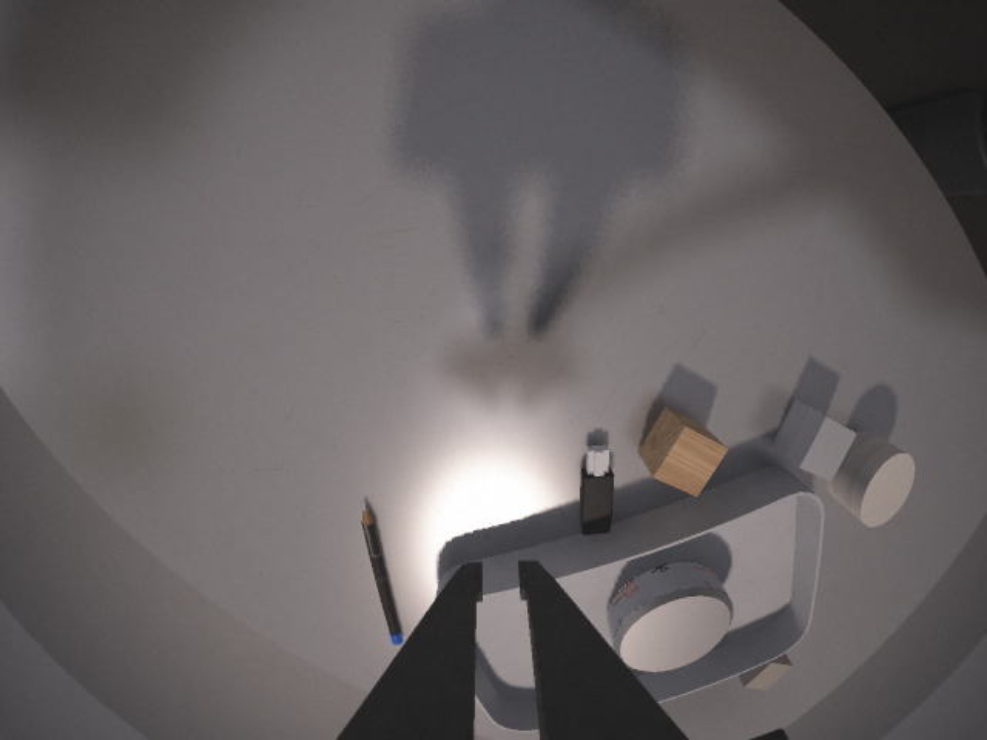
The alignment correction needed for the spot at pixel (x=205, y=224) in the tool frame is 175 mm left and 147 mm up.
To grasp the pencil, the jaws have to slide left.
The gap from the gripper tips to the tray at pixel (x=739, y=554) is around 203 mm.
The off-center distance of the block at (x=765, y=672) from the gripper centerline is 222 mm right.
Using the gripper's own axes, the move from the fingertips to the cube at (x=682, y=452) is 94 mm right, 22 mm up and 55 mm forward.
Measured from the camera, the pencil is 262 mm away.
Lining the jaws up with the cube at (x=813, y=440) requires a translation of 179 mm right and 26 mm up.
